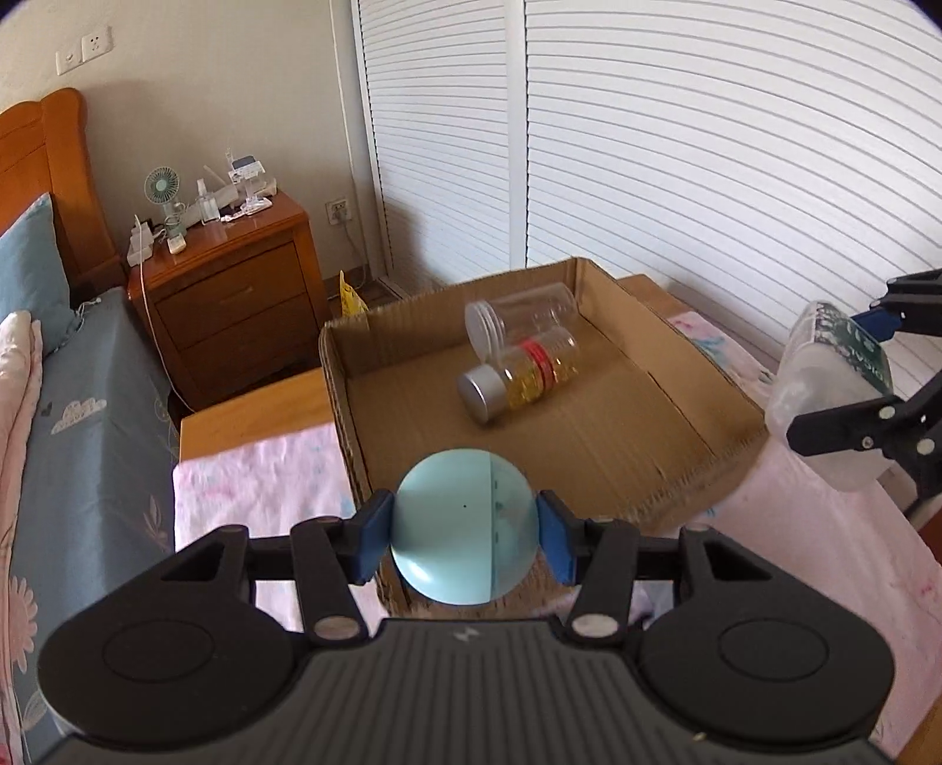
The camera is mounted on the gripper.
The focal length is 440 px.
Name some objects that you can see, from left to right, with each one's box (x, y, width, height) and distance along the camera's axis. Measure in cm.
- white power strip: [127, 223, 27, 44], 83.6 cm
- wooden nightstand: [128, 192, 203, 217], 96.2 cm
- small green fan: [145, 167, 40, 69], 82.7 cm
- cardboard box: [320, 259, 446, 359], 31.2 cm
- yellow plastic bag: [339, 271, 29, 46], 100.3 cm

